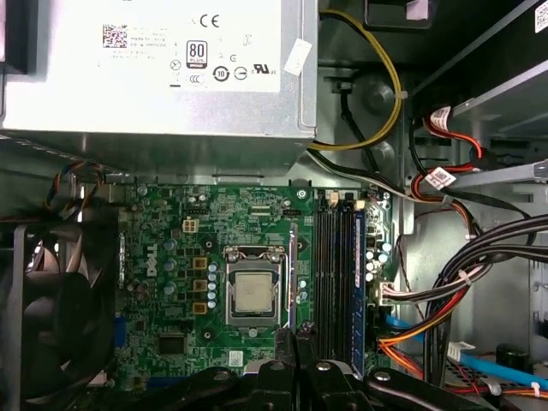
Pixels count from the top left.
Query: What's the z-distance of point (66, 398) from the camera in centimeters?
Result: 17.3cm.
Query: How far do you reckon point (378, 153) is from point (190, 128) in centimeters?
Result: 20.6cm.
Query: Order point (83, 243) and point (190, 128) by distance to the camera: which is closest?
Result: Point (190, 128).
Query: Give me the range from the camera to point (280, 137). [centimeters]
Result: 14.4cm.
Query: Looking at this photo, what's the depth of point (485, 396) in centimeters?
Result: 23.7cm.
